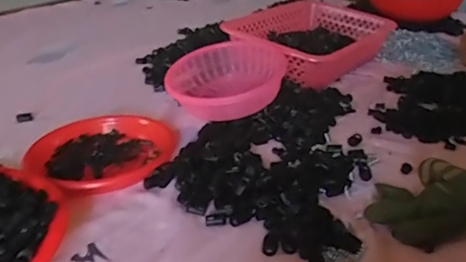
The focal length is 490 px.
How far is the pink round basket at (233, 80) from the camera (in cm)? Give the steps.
Endpoints: (165, 90), (287, 66)
Physical size ≈ 18.4 cm
Size in the image = √((287 - 165)² + (90 - 66)²) = 124 px
Distance = focal length × physical size / size in the image = 490 × 18.4 / 124 = 72.7 cm
